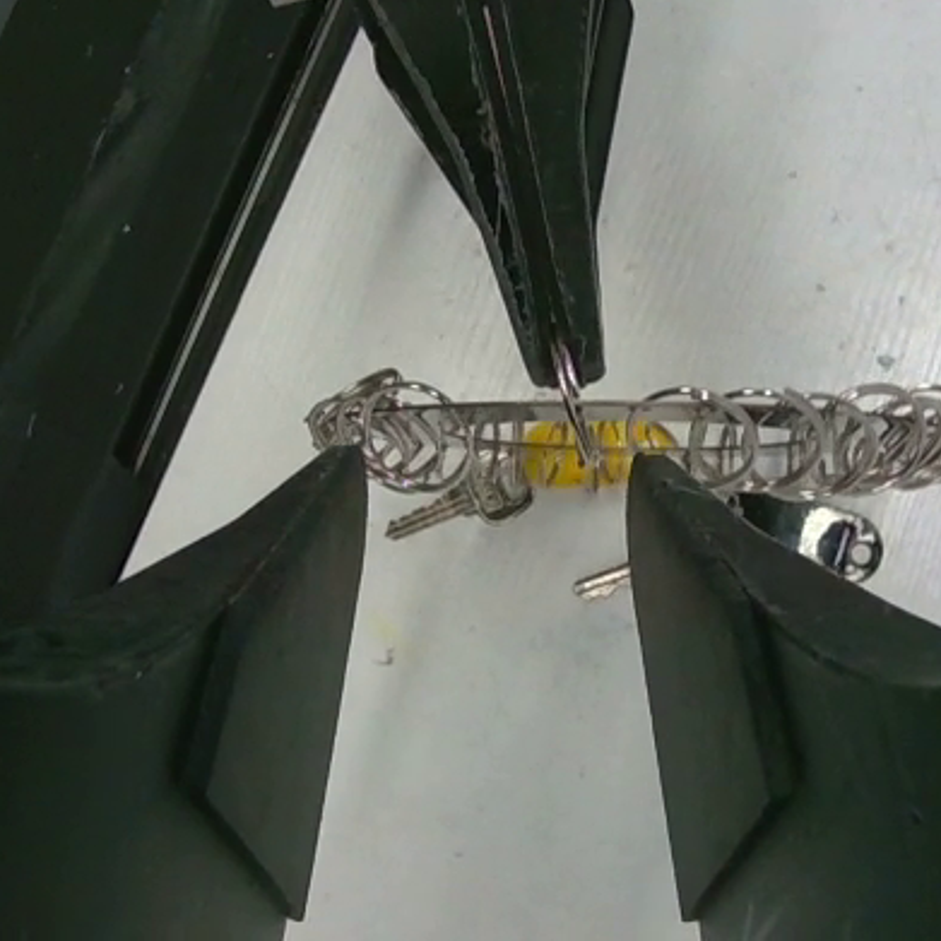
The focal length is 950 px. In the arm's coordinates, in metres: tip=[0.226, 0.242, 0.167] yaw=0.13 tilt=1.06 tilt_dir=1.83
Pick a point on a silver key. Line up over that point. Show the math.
Silver key: pixel (441, 511)
Spot straight below the gripper: (615, 504)
Gap right in the image ~ -0.059 m
Gap up in the image ~ -0.001 m
Image right, in the arm's axes = (cos(yaw), sin(yaw)) = (cos(0.13), sin(0.13)) = (0.992, 0.130)
Image up, in the arm's axes = (-sin(yaw), cos(yaw)) = (-0.130, 0.992)
Move = gap right * image right + gap up * image up = -0.059 * (0.992, 0.130) + (-0.001) * (-0.130, 0.992) = (-0.058, -0.009) m
New position = tip + move = (0.226, 0.242) + (-0.058, -0.009) = (0.168, 0.233) m
Distance to move = sqrt((-0.058)**2 + (-0.009)**2) = 0.059 m
Lined up to begin with (within 0.02 m)? 0.059 >= 0.02, so no
